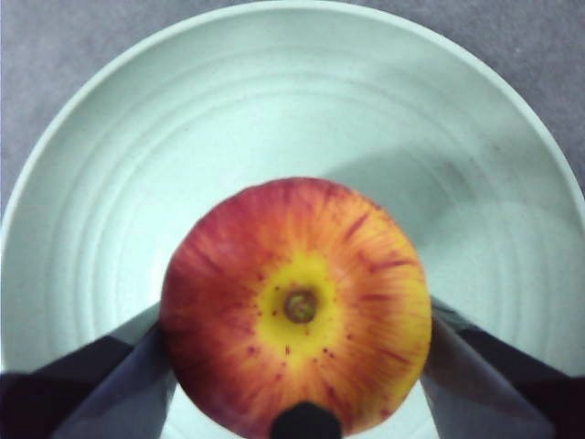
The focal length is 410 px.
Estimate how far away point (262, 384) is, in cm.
8.6
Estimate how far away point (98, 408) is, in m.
0.078
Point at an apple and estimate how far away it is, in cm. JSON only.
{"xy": [295, 301], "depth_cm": 8.7}
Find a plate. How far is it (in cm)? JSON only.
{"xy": [252, 93], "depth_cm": 16.0}
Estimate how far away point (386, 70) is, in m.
0.152
